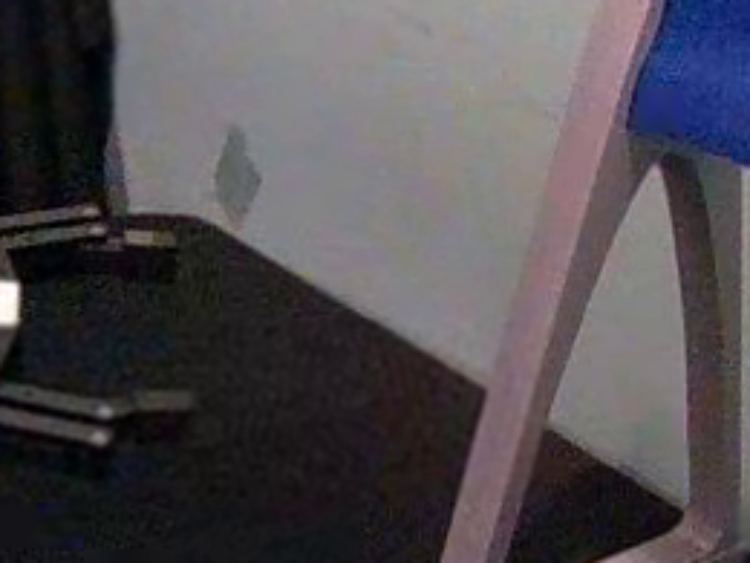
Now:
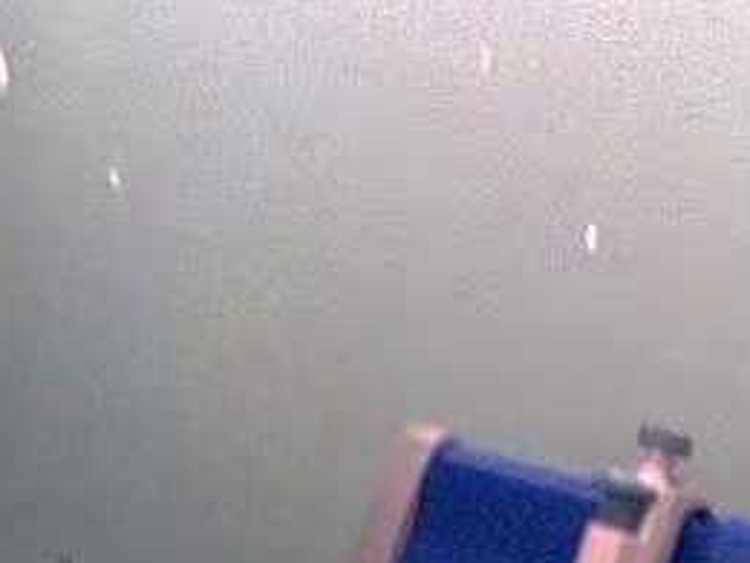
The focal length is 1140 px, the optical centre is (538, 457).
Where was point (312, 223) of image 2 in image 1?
out of view
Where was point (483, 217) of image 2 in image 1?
out of view
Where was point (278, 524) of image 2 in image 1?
[471, 69]
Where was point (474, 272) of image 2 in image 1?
out of view
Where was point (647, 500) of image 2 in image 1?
out of view
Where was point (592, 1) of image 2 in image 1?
out of view
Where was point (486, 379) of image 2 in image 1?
out of view
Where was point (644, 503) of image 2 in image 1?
out of view
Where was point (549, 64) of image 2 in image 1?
out of view
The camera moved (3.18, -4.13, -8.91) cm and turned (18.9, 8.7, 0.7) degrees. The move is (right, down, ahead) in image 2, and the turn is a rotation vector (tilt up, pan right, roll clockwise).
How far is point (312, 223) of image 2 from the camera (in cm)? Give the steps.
In image 1: out of view, so can't triangulate
Depth ≈ 66.5 cm
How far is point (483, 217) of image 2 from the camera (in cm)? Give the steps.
In image 1: out of view, so can't triangulate
Depth ≈ 57.7 cm
